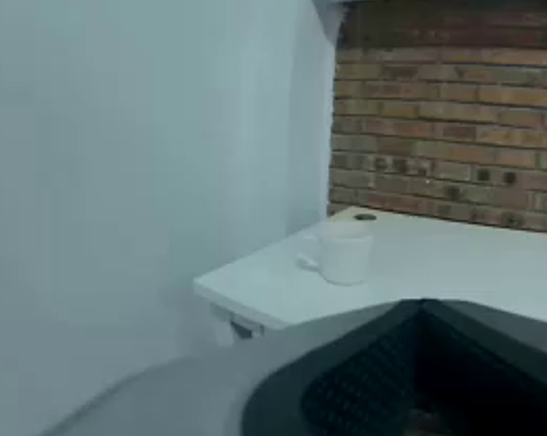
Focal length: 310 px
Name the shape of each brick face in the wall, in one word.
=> Rectangular
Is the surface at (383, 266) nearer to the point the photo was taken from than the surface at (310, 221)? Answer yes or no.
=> yes
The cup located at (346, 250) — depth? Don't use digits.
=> twenty inches
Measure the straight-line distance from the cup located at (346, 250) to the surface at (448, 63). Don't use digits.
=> twenty-four inches
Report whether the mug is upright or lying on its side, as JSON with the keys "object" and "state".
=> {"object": "mug", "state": "upright"}
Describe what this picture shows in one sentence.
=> A white mug sits near the corner of a white table, with a plain pale wall on the left, a brick wall behind, and part of a grey and black device in the foreground.
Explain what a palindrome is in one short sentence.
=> A palindrome is a word or phrase that reads the same forwards and backwards.
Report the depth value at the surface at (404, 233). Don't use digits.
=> twenty-nine inches
